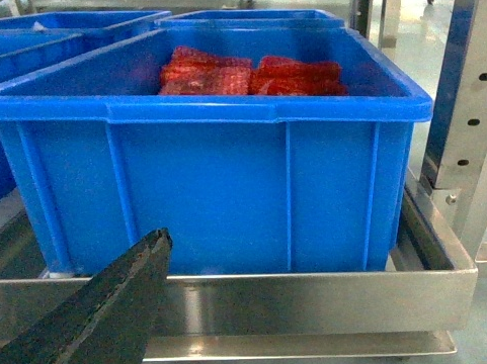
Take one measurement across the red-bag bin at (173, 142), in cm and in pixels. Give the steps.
Actual span ≈ 31.2 cm
Opposite edges: (3, 142), (409, 142)
Span in pixels = 409 - 3 = 406 px
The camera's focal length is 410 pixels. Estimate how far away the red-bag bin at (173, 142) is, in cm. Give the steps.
Depth = focal length * actual span / span in pixels = 410 * 31.2 / 406 = 31.5 cm
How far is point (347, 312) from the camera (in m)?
0.353
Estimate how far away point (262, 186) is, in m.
0.321
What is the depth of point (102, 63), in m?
0.479
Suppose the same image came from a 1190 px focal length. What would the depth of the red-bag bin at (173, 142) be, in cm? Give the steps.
Depth = focal length * actual span / span in pixels = 1190 * 31.2 / 406 = 91.4 cm
